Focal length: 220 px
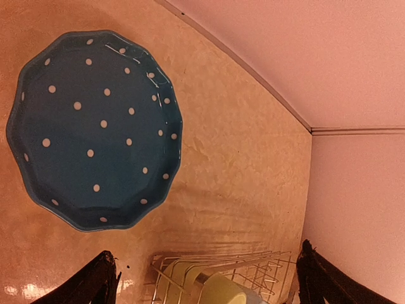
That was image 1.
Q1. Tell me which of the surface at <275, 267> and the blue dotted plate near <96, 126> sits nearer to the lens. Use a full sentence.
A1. Checking the surface at <275, 267> against the blue dotted plate near <96, 126>, the one with less depth is the blue dotted plate near <96, 126>.

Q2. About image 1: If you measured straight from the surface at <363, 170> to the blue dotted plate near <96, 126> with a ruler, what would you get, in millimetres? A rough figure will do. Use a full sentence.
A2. The distance of the surface at <363, 170> from the blue dotted plate near <96, 126> is about 942mm.

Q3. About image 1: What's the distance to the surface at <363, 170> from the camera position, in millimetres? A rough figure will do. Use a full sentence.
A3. The distance from the camera to the surface at <363, 170> is 748mm.

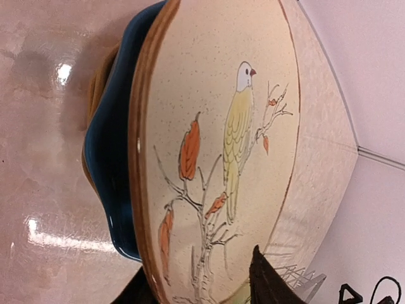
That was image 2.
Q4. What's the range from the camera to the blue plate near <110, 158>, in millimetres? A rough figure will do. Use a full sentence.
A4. The z-distance from the camera to the blue plate near <110, 158> is 78mm.

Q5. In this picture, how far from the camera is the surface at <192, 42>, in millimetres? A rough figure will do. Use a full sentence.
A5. Seen from the camera, the surface at <192, 42> lies at a depth of 67mm.

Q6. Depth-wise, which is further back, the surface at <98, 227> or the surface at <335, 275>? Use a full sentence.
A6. Of the surface at <98, 227> and the surface at <335, 275>, the one sitting further away is the surface at <335, 275>.

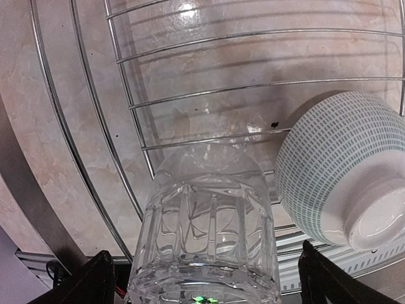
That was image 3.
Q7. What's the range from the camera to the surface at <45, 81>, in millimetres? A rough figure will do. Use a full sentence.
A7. The camera sees the surface at <45, 81> at a depth of 154mm.

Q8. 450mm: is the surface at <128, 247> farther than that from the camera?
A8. nope

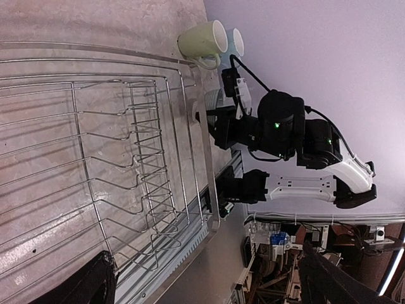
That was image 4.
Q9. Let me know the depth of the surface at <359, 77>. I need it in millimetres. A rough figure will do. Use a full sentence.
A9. The surface at <359, 77> is at a depth of 554mm.

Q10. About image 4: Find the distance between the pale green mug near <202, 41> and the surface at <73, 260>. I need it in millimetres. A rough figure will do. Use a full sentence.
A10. The real-world distance between the pale green mug near <202, 41> and the surface at <73, 260> is approximately 488mm.

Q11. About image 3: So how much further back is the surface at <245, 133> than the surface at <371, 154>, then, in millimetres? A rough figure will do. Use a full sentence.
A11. With the surface at <371, 154> set to zero depth, the surface at <245, 133> sits at 74mm.

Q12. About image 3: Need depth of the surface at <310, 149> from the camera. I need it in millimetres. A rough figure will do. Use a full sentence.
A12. The surface at <310, 149> appears at a camera distance of 113mm.

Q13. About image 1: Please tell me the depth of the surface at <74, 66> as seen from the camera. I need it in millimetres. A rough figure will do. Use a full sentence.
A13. The surface at <74, 66> lies at roughly 173mm from the camera.

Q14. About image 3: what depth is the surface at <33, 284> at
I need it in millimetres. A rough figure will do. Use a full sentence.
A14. The depth at the surface at <33, 284> is 337mm.

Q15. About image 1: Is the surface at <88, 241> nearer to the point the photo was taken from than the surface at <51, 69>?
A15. nope

